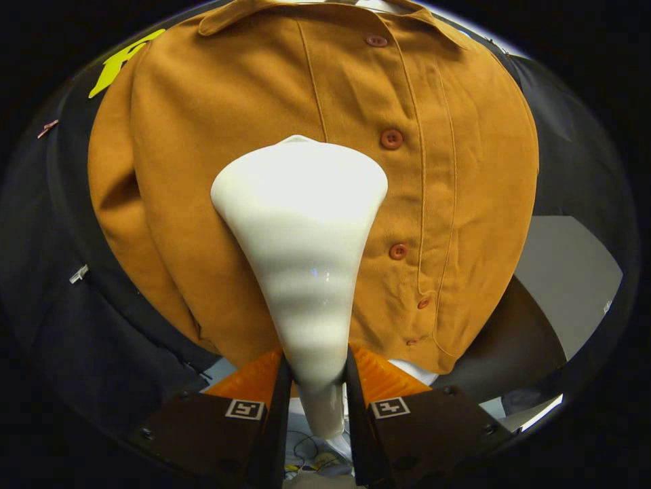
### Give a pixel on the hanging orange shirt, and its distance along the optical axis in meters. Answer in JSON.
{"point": [215, 166], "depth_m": 0.116}

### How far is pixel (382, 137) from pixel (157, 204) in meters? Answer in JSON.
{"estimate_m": 0.157}

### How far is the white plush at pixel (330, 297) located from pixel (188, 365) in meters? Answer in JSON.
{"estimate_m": null}

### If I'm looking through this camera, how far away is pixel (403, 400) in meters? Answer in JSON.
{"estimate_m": 0.061}

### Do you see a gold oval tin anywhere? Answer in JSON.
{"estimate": false}

